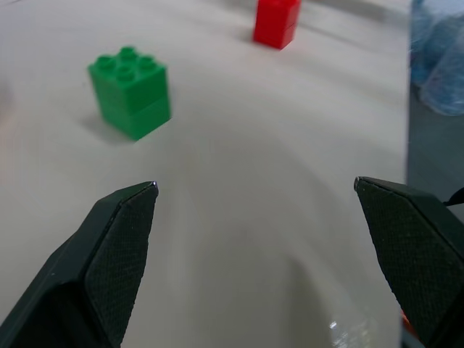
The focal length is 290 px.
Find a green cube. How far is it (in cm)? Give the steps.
Pixel: (131, 98)
Endpoints: (121, 49), (146, 134)
Size in the image = √((146 − 121)² + (134 − 49)²) = 89 px
True size ≈ 5.3 cm
Depth = focal length × true size ÷ size in the image = 290 × 5.3 ÷ 89 = 17.3 cm
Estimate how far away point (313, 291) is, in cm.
12.9
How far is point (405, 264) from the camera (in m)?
0.073
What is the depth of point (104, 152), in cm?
18.0
